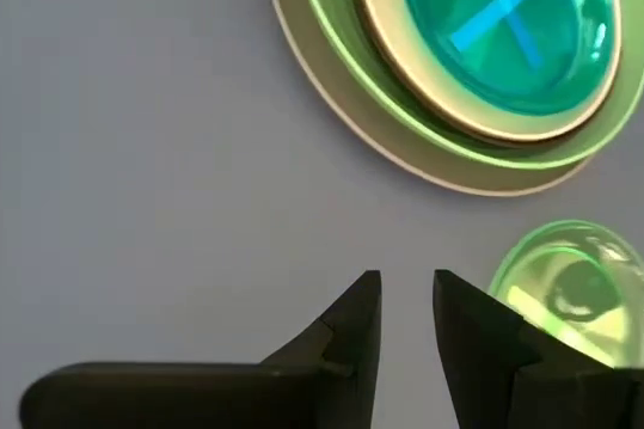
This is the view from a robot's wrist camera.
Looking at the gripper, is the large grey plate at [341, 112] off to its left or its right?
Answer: Left
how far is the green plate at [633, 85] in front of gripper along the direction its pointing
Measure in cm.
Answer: Approximately 16.9 cm
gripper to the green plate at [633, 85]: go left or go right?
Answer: Right
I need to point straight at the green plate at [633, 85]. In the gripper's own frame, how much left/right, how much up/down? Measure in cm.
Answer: Right by 16.2 cm, then up by 5.1 cm
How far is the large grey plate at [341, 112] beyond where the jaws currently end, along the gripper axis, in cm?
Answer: Approximately 11.1 cm
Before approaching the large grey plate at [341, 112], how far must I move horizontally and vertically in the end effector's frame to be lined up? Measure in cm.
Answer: Left by 2.5 cm, then up by 3.8 cm
